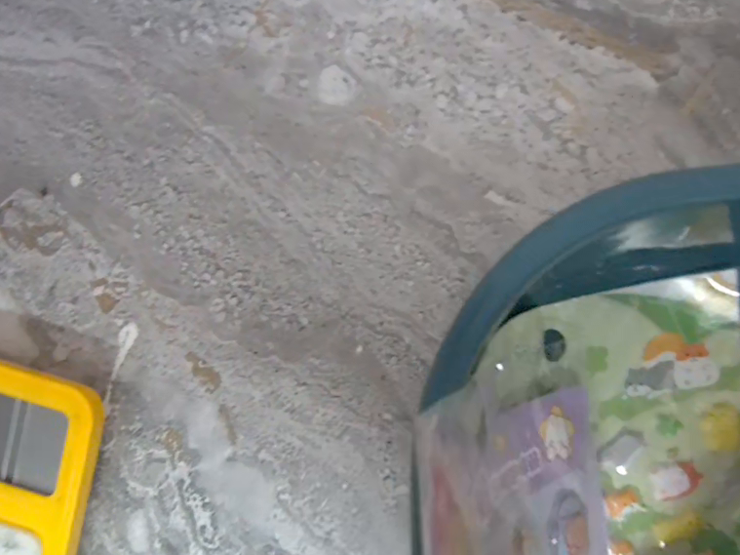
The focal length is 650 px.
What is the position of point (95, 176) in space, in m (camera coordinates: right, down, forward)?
(-0.075, -0.025, 0.189)

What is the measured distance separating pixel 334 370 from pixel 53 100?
105 mm

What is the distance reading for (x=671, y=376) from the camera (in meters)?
0.165

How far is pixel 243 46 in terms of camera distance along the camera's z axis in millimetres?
185

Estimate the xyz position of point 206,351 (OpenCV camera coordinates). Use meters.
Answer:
(-0.044, 0.020, 0.182)

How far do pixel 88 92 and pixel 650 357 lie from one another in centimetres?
16.7

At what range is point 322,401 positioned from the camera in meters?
0.177

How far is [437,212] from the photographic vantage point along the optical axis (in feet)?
0.577

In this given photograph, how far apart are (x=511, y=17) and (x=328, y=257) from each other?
0.077 meters

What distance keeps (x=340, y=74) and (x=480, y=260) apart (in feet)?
0.198

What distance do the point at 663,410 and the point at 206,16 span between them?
15.8 centimetres

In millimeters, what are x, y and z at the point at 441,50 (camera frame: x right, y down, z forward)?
(20, -56, 178)

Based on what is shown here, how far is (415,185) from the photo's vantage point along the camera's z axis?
0.177 meters

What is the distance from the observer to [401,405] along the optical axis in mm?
174

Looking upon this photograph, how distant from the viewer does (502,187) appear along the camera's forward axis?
0.570ft

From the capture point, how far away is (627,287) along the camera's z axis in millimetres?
166

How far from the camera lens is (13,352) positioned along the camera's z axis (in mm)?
189

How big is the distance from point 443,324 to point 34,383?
0.105 metres
